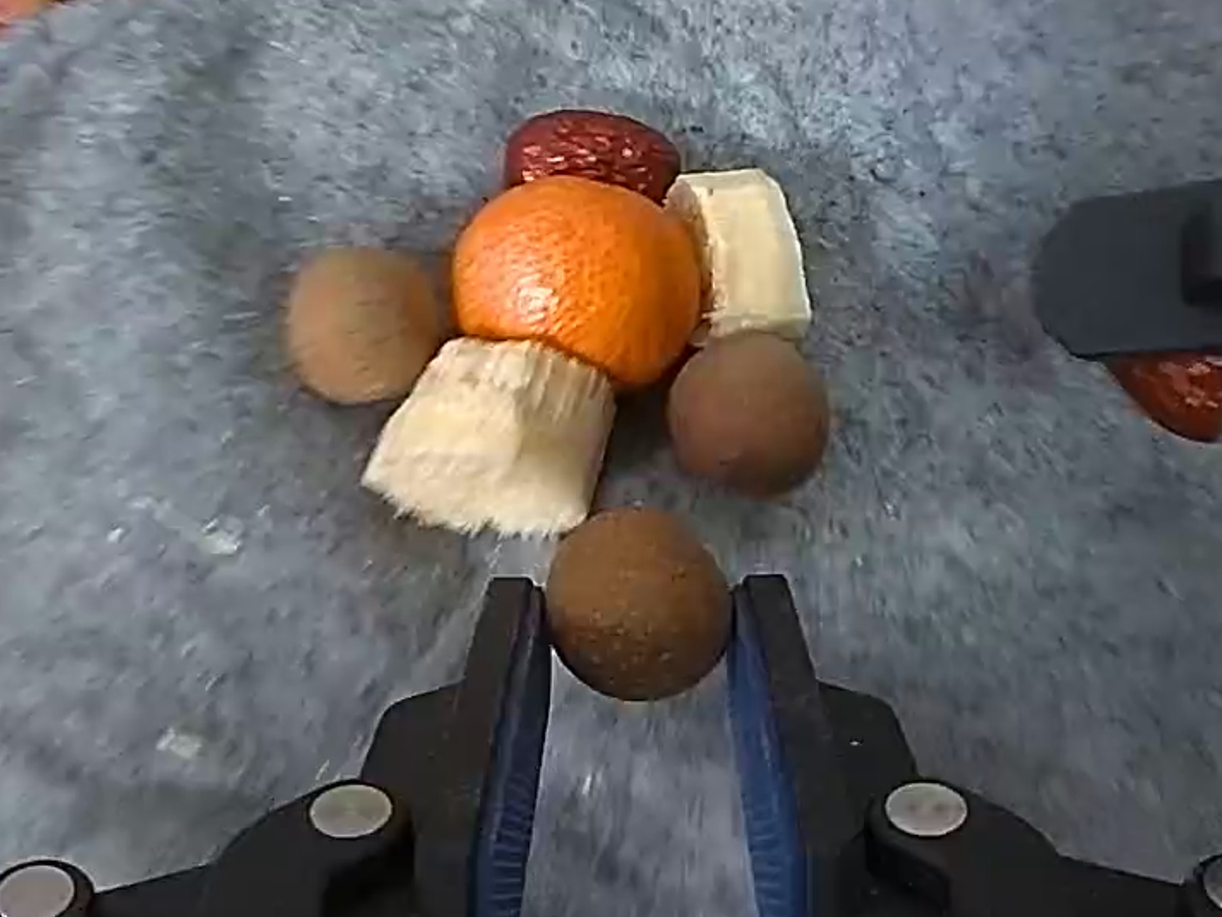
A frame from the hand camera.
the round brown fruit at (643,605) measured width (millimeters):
21
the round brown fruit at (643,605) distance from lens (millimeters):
110
